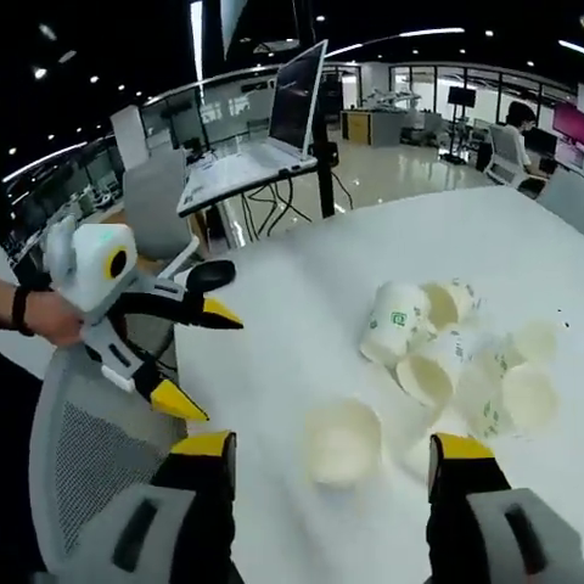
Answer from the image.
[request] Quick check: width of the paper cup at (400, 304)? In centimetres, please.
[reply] 5.6 cm
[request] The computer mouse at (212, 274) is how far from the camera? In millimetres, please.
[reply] 416 mm
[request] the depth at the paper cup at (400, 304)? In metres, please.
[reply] 0.283 m
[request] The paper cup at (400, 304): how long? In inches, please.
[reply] 3.8 in
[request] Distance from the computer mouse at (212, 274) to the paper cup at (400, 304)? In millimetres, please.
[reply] 325 mm
